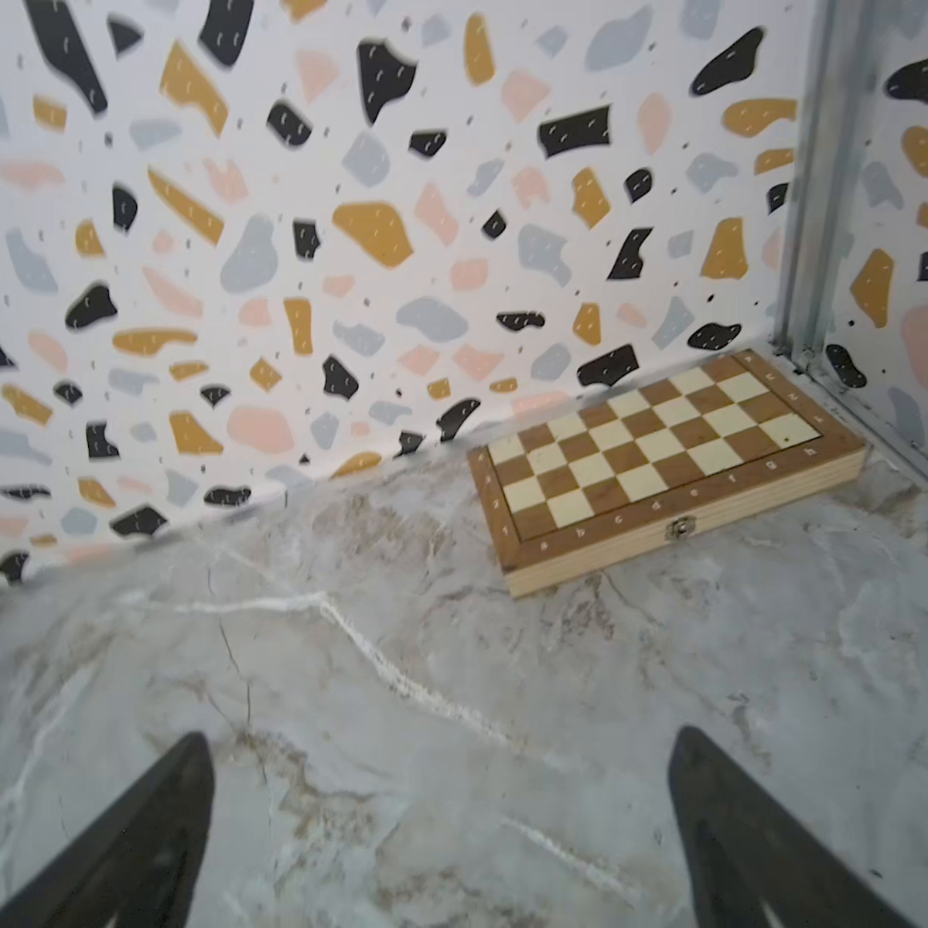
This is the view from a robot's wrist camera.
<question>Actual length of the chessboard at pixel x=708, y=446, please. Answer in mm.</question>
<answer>around 237 millimeters</answer>
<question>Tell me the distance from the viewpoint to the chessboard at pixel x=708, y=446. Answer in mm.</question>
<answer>around 357 millimeters</answer>
